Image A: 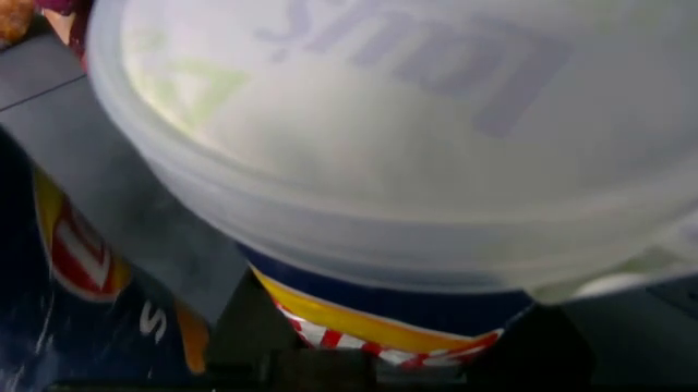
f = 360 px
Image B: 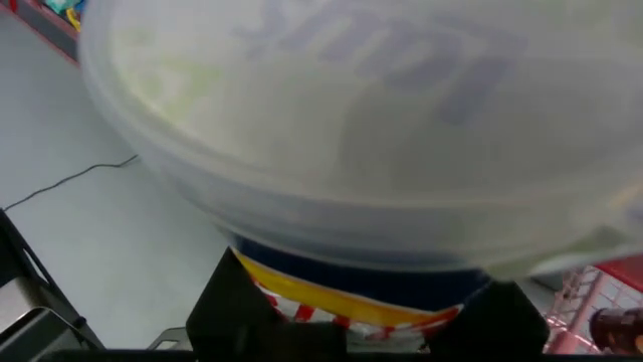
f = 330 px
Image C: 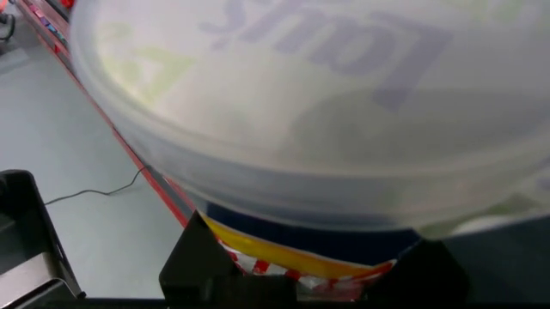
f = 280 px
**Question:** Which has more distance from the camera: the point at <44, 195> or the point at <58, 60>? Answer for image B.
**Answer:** point at <58, 60>

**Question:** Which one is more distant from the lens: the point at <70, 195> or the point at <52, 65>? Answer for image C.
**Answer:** point at <52, 65>

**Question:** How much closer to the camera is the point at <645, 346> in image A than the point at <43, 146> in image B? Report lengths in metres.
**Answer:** 1.295

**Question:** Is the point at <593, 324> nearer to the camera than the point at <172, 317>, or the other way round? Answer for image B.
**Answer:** point at <593, 324>

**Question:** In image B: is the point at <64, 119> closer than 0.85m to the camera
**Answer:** Nope.

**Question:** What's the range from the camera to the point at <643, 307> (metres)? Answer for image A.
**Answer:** 0.218

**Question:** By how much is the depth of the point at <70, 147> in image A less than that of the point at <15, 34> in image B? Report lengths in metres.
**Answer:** 1.518

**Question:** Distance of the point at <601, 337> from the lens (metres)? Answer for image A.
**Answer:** 0.209

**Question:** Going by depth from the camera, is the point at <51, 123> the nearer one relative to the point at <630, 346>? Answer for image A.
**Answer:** Nope.

